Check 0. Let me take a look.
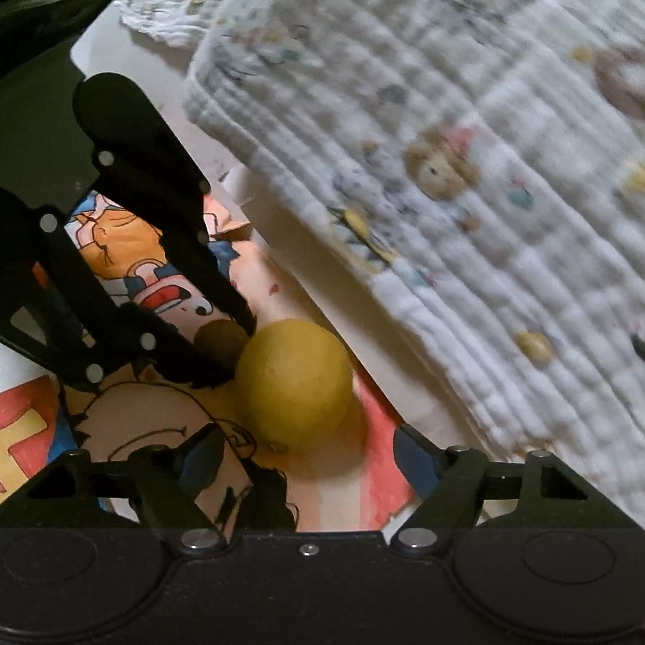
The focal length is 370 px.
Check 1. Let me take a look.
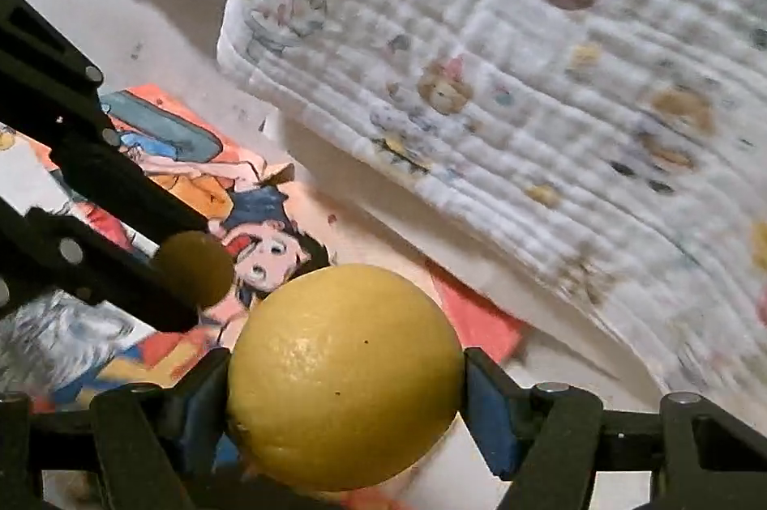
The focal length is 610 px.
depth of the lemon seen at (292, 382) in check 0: 15.1 centimeters
